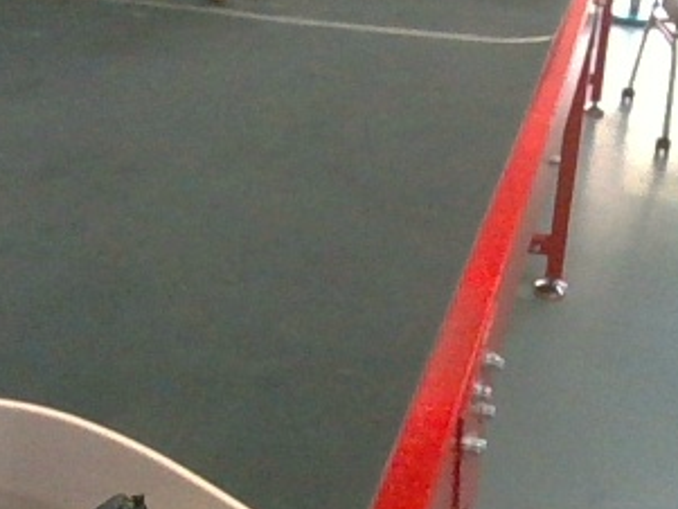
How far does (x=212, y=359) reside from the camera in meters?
0.664

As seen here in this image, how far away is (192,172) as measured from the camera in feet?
3.127

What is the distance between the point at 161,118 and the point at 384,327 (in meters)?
0.503

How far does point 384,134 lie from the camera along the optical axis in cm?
103.9

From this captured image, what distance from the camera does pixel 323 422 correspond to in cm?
59.8

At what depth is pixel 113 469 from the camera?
294 millimetres

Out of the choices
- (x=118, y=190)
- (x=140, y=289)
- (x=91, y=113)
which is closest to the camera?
(x=140, y=289)

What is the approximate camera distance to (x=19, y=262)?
79.3 centimetres

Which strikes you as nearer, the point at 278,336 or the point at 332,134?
the point at 278,336

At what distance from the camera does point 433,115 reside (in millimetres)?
1089

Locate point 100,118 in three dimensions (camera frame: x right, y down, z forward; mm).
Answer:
(-271, -155, 1086)

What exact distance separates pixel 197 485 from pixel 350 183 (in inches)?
26.20

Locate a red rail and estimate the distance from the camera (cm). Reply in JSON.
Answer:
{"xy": [447, 424], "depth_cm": 58.3}

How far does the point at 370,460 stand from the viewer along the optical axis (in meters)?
0.563

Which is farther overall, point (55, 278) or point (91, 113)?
point (91, 113)

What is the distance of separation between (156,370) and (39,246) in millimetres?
230

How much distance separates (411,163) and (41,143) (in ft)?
1.306

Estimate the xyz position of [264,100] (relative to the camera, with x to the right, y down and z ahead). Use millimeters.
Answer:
(-88, -187, 1135)
